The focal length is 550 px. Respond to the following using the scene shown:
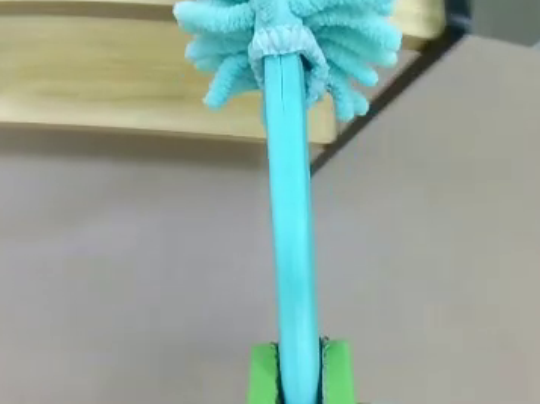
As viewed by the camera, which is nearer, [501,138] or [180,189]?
[180,189]

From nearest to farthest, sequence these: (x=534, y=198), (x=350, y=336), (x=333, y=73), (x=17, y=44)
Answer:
1. (x=333, y=73)
2. (x=17, y=44)
3. (x=350, y=336)
4. (x=534, y=198)

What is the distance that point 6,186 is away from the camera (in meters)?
0.508

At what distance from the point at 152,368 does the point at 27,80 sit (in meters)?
0.291

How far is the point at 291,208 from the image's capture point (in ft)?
0.407

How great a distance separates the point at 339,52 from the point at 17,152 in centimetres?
46.3

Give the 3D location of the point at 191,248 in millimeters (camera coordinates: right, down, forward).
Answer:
(-76, 45, 529)

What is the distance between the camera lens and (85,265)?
51.0 centimetres

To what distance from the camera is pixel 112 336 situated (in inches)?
19.82

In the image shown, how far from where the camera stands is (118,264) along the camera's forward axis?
0.515m

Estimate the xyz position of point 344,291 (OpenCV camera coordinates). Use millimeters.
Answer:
(75, 90, 547)

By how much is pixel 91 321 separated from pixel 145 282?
6.6 cm

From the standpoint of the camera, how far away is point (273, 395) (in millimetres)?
118

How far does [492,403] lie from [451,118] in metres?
0.326

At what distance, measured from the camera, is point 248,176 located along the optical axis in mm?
550

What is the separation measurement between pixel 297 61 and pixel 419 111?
49.8 centimetres

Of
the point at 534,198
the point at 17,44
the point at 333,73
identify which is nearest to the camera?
the point at 333,73

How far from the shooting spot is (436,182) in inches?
22.95

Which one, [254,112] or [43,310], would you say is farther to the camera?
[43,310]

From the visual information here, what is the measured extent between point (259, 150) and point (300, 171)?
0.434m

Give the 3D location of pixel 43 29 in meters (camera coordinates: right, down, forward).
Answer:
(-0.170, -0.131, 0.376)

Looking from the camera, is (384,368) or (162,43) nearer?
(162,43)

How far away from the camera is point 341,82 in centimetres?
15.3
